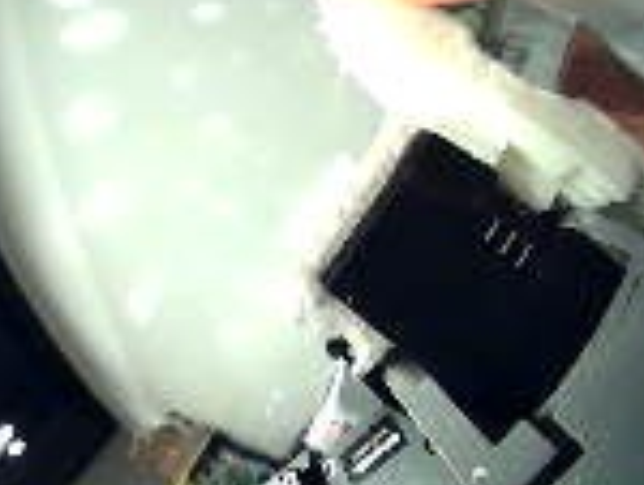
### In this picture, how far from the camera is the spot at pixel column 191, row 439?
Around 2088 millimetres.

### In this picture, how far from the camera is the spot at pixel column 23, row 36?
Around 653 millimetres.

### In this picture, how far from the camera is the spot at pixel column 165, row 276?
Around 1189 millimetres.

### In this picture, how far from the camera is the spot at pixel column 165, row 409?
Around 2496 millimetres.

